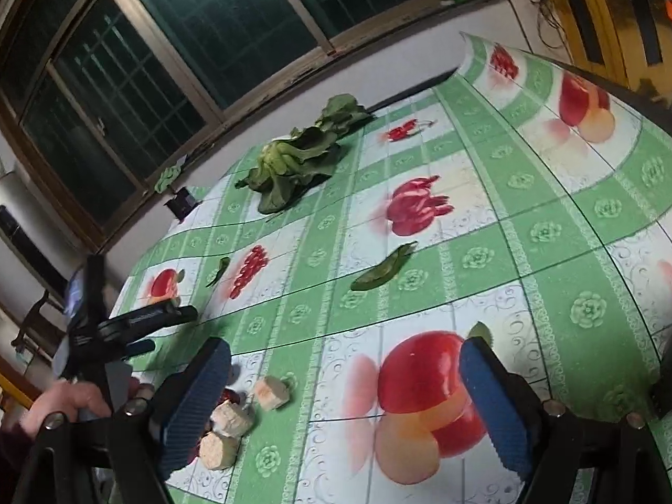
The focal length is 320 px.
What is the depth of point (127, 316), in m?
0.251
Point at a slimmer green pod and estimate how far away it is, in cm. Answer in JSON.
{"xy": [219, 273], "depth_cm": 42.0}
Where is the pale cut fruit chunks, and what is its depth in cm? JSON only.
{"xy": [238, 422], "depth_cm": 19.1}
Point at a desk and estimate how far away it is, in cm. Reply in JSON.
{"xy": [546, 247], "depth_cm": 17.5}
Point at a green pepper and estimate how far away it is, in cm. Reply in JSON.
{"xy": [383, 266], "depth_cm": 24.6}
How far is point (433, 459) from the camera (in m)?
0.129
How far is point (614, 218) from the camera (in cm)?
15.3
